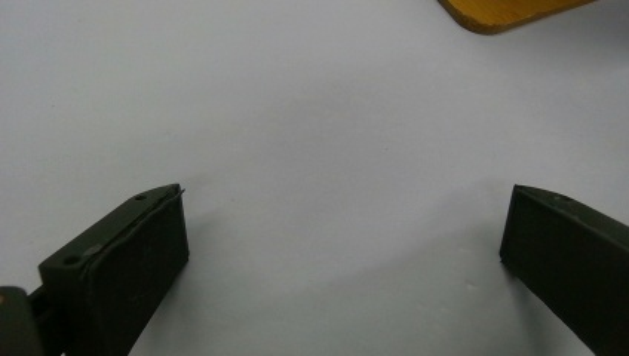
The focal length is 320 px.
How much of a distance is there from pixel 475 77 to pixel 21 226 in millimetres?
166

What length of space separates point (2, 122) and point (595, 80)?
0.740 ft

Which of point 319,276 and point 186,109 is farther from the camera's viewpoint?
point 186,109

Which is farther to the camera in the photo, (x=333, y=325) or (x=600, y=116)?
(x=600, y=116)

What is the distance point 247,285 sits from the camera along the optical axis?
0.303 feet

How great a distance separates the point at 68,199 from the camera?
0.341ft

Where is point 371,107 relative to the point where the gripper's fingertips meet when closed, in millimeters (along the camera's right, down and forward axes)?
(12, -34, 6)

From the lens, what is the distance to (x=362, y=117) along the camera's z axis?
0.386 ft

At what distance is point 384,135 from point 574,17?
10.9 cm

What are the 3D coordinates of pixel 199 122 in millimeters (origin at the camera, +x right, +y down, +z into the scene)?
(-42, -20, 117)

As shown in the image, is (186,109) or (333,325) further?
(186,109)

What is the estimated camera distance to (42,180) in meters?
0.107

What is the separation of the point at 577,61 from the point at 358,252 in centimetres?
12.2

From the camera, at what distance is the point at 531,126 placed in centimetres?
11.6

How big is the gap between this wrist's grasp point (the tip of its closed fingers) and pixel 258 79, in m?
0.057

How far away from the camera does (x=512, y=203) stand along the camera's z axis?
79 mm

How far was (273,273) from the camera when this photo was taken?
94 mm

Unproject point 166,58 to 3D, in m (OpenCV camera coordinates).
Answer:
(-0.060, -0.049, 0.130)

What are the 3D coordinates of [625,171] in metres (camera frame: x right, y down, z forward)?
(0.105, -0.002, 0.108)

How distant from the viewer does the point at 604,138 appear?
11.4 cm

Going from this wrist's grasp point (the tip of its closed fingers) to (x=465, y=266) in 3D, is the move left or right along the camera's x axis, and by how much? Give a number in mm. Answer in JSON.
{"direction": "right", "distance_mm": 35}

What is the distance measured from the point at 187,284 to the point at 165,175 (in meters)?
0.037

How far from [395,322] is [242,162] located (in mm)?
68

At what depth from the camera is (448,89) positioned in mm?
123

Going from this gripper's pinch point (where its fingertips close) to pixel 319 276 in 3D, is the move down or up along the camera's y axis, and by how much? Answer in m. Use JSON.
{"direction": "down", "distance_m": 0.021}
